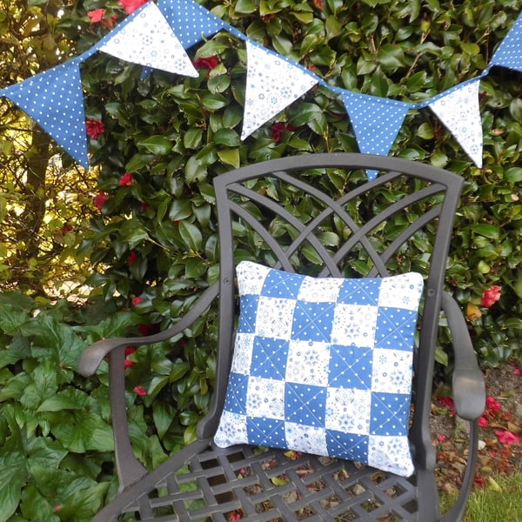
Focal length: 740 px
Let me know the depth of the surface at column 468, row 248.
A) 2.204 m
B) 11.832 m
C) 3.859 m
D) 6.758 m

A

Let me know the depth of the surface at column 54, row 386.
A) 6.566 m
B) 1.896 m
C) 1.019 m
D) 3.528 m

B

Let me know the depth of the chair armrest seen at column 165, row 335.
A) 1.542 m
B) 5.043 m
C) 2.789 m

A

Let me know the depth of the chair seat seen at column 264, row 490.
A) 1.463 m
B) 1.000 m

A

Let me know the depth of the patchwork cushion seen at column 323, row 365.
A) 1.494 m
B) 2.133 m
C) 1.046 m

A

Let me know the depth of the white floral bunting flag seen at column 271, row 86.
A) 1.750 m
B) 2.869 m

A

